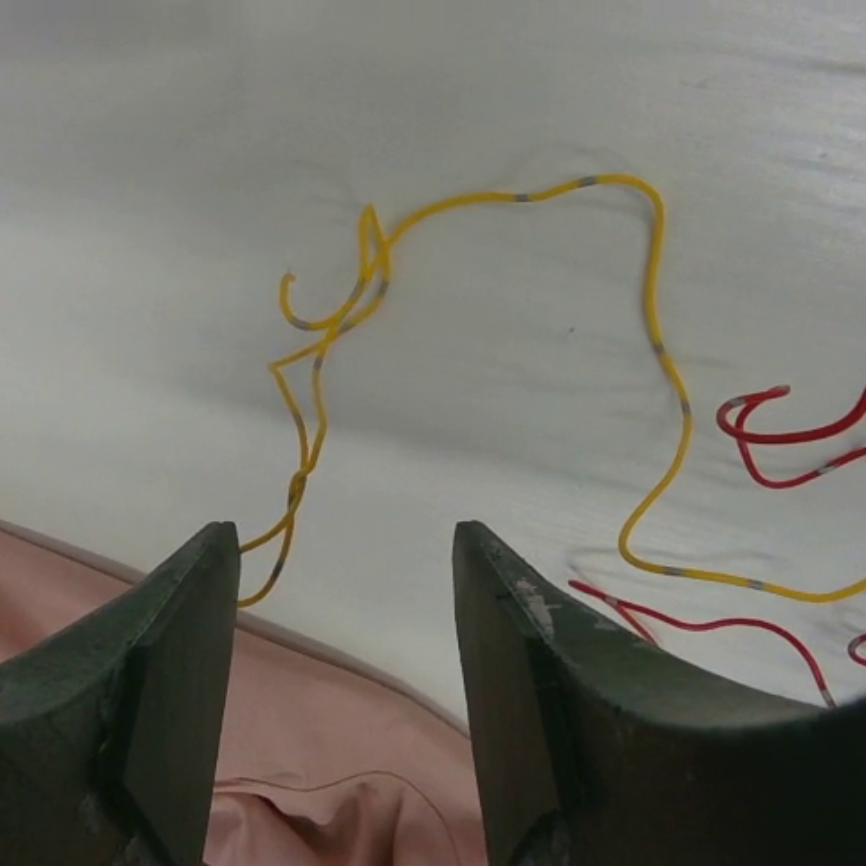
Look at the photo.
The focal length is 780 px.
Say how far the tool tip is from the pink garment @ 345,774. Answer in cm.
About 12.5 cm from the pink garment @ 345,774.
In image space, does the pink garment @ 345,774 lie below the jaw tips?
Yes.
